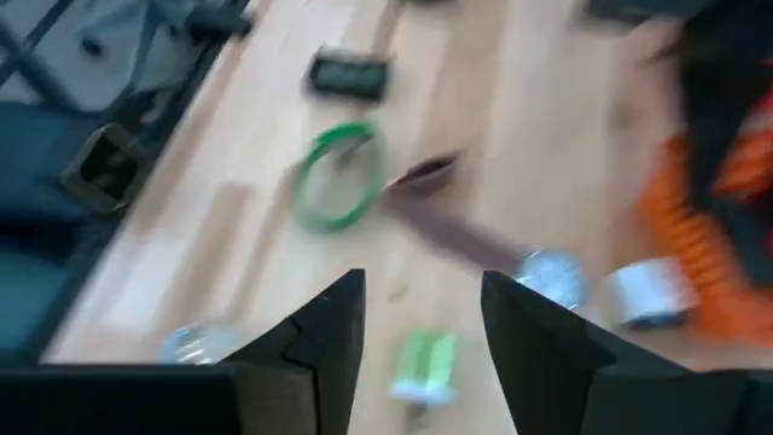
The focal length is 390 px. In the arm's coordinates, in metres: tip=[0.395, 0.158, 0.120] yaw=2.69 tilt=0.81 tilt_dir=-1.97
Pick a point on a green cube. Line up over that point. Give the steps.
Green cube: pixel (423, 363)
Where the gripper would land: (417, 343)
Gap right in the image ≈ 0.003 m
Gap up in the image ≈ -0.009 m
Image right, in the arm's axes = (cos(yaw), sin(yaw)) = (cos(2.69), sin(2.69)) = (-0.900, 0.436)
Image up, in the arm's axes = (-sin(yaw), cos(yaw)) = (-0.436, -0.900)
Move = gap right · image right + gap up · image up = 0.003 · (-0.900, 0.436) + (-0.009) · (-0.436, -0.900) = (0.001, 0.009) m
New position = tip + move = (0.395, 0.158) + (0.001, 0.009) = (0.396, 0.167) m
Length of the move = √(0.001² + 0.009²) = 0.009 m
Lined up already (within 0.02 m)? 0.009 < 0.02, so yes
